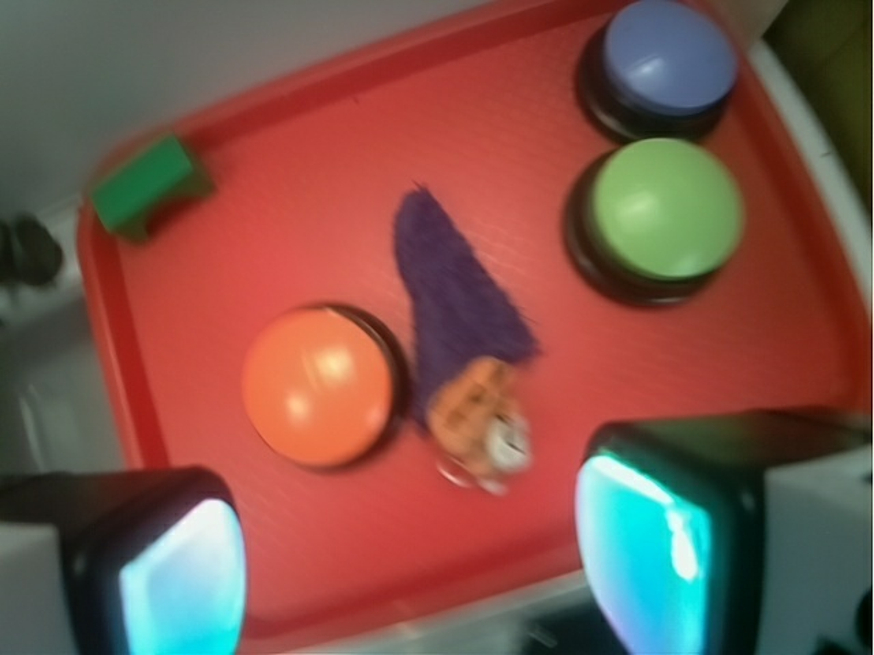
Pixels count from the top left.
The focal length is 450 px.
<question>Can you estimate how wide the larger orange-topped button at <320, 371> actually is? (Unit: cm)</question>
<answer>7.6 cm.</answer>
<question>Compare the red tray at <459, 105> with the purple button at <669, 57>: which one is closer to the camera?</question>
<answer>The purple button.</answer>
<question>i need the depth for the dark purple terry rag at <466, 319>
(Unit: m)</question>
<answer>0.232 m.</answer>
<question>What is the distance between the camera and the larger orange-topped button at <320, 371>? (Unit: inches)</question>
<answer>8.5 in.</answer>
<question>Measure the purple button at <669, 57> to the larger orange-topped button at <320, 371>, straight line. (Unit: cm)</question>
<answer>24.1 cm.</answer>
